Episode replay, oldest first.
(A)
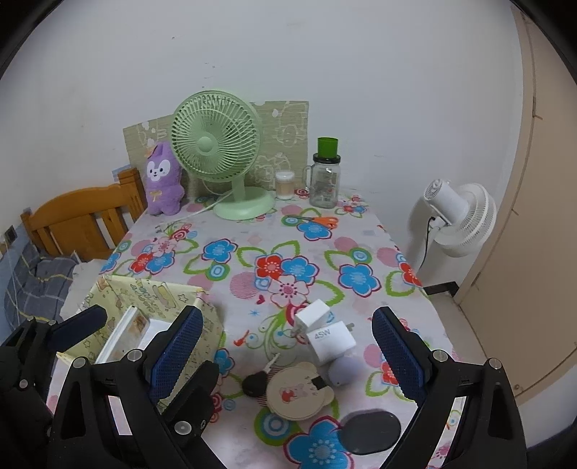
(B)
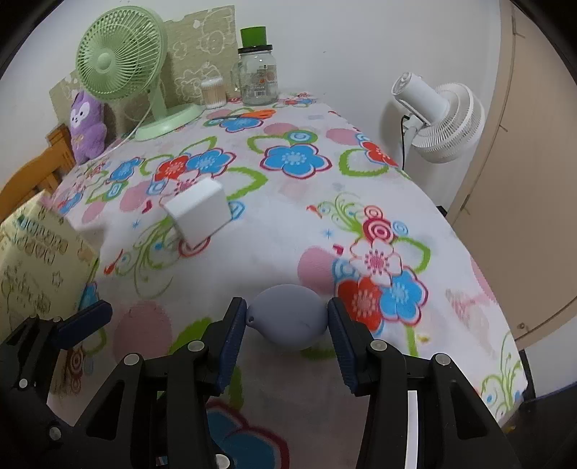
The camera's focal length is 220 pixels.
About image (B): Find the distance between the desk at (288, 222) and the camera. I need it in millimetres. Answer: 185 millimetres
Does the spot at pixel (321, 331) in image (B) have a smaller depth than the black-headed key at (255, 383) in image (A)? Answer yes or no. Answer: Yes
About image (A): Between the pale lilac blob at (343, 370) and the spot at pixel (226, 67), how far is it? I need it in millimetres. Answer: 732 millimetres
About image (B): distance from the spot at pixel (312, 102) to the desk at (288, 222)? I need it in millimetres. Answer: 373 millimetres
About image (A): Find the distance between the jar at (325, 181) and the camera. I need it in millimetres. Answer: 551 millimetres
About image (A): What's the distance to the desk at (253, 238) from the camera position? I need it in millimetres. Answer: 493 millimetres
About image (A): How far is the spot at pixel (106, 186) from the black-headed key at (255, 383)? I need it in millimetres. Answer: 801 millimetres
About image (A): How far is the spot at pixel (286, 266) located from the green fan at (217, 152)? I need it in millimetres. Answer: 272 millimetres
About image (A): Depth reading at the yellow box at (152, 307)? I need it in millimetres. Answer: 279 millimetres
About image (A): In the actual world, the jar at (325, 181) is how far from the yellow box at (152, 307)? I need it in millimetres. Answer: 482 millimetres
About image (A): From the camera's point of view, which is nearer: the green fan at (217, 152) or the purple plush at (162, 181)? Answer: The green fan
